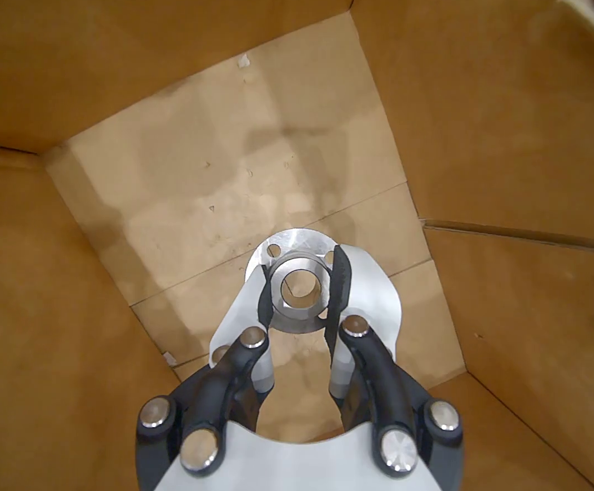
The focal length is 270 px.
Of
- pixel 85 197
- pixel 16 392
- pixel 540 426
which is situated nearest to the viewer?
pixel 16 392

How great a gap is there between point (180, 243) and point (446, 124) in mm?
182

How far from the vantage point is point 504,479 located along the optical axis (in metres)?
0.144

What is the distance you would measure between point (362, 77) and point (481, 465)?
0.272 meters

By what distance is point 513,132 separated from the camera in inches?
3.73

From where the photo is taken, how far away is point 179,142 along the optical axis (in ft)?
0.613

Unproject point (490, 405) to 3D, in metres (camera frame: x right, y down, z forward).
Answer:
(0.147, 0.123, 0.189)

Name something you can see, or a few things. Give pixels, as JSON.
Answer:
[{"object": "round metal flange", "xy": [291, 239]}]

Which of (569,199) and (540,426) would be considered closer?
(569,199)

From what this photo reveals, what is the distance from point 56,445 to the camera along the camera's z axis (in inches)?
4.49

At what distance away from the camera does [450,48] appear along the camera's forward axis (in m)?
0.107

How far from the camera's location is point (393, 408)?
0.062 meters

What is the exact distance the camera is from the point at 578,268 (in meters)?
0.089

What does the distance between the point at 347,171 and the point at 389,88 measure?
5.9 centimetres

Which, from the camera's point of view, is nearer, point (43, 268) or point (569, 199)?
point (569, 199)

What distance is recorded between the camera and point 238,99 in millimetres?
184

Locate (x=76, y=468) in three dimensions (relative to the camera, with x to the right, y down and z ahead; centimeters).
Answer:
(-10.0, 10.1, 11.6)

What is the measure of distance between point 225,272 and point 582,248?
19.5cm
